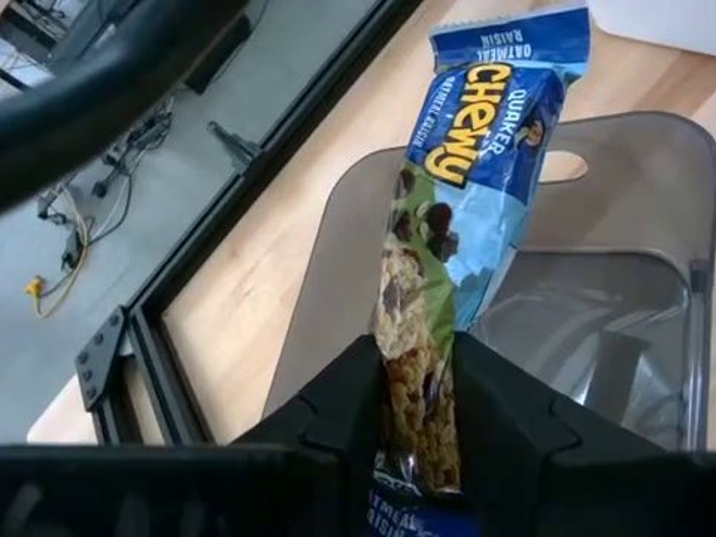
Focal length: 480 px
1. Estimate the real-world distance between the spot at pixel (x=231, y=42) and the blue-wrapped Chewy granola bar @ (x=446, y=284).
roughly 266.8 cm
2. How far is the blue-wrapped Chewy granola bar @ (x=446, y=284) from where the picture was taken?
roughly 10.3 cm
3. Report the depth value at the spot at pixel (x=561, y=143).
roughly 16.7 cm
